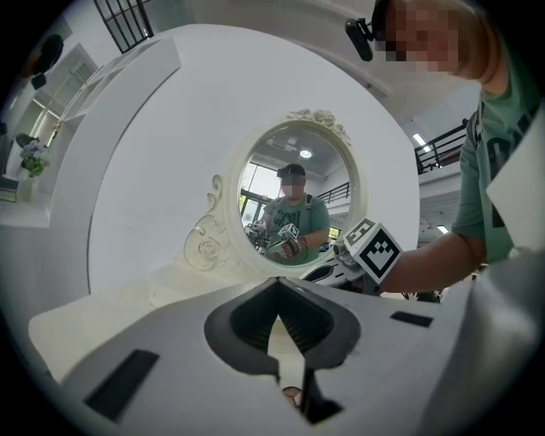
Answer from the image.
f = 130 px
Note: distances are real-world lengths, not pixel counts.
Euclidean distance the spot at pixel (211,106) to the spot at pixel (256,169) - 35.8cm.
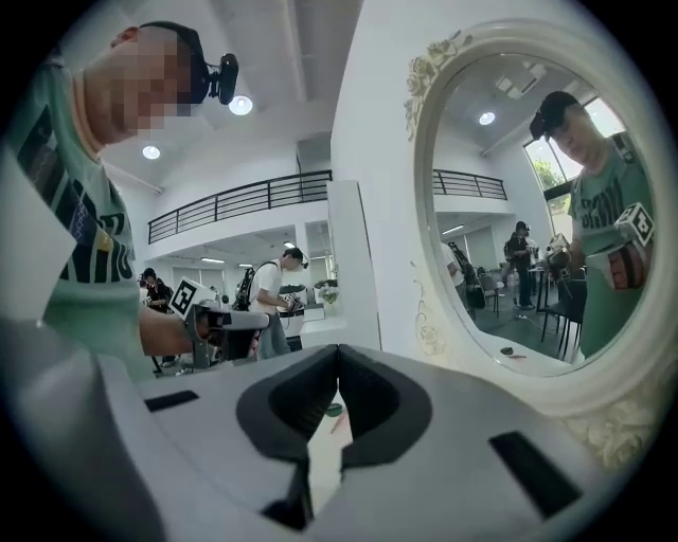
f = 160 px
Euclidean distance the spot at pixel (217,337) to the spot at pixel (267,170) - 441.9cm.
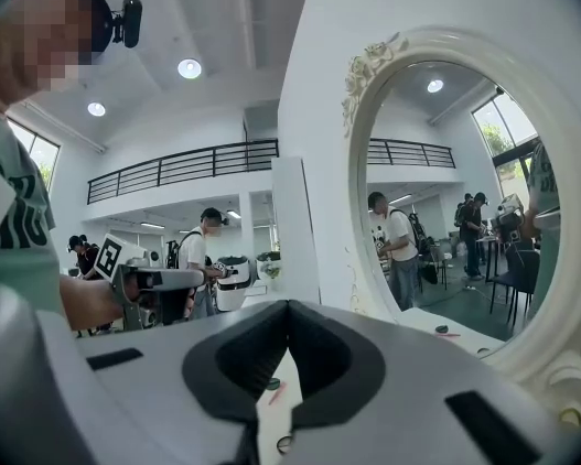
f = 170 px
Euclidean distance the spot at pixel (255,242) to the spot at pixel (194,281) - 320.7cm.
